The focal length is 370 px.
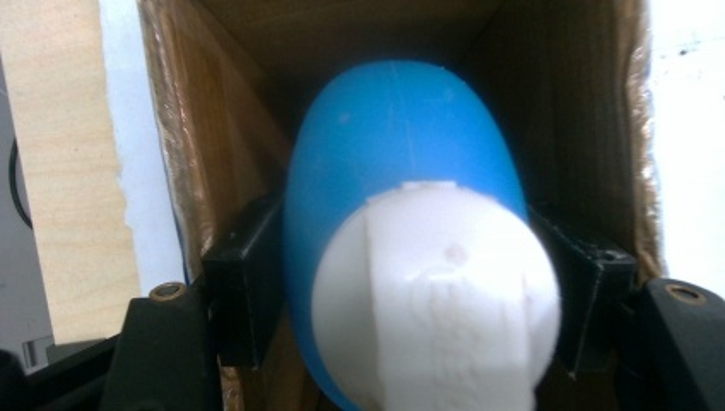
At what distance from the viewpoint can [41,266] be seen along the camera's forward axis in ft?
0.88

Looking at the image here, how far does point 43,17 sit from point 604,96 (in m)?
0.35

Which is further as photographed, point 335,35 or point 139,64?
point 139,64

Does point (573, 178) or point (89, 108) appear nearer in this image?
point (573, 178)

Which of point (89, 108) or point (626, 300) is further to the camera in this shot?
point (89, 108)

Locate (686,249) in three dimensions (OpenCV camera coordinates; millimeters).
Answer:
(207, 28, 236)

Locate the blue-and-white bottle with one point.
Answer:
[402, 206]

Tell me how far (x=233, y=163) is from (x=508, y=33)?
3.75 inches

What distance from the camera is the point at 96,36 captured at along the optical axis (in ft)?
0.85

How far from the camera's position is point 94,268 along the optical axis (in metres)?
0.27

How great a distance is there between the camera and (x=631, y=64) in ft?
0.25

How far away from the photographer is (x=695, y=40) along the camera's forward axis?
232mm

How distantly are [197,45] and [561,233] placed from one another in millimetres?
93

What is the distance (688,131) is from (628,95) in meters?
0.22

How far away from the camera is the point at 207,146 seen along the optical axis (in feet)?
0.29

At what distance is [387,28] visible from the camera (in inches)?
4.76

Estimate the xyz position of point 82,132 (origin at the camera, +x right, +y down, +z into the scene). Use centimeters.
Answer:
(-20.0, -5.2, 26.2)

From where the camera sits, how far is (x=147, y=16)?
75 millimetres
